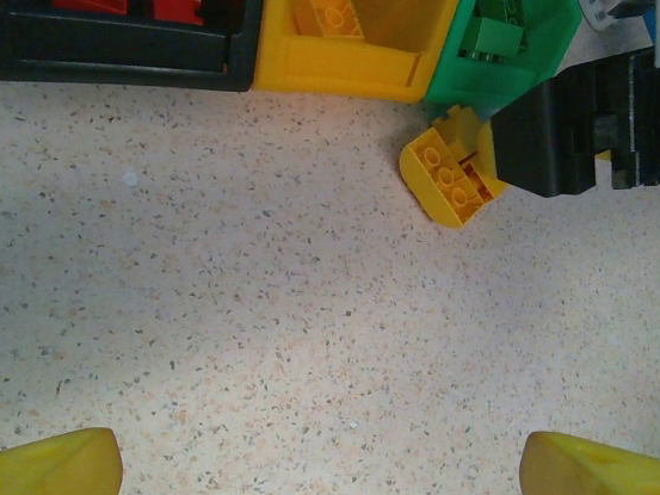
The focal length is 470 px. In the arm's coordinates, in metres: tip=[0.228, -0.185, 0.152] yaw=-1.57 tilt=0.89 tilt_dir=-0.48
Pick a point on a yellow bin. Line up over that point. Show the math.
Yellow bin: at (362, 48)
Spot straight below the gripper: (168, 435)
Offset right in the picture ≈ 0.077 m
Offset up in the picture ≈ 0.209 m
Picture right, in the arm's axes = (cos(yaw), sin(yaw)) = (cos(-1.57), sin(-1.57)) = (0.001, -1.000)
Picture up, in the arm's axes = (-sin(yaw), cos(yaw)) = (1.000, 0.001)
Move = offset right × picture right + offset up × picture up = 0.077 × (0.001, -1.000) + 0.209 × (1.000, 0.001) = (0.209, -0.077) m
New position = tip + move = (0.228, -0.185) + (0.209, -0.077) = (0.437, -0.262) m
Distance to move = √(0.209² + (-0.077)²) = 0.223 m
Lined up before the move (within 0.02 m)? 0.223 ≥ 0.02, so no
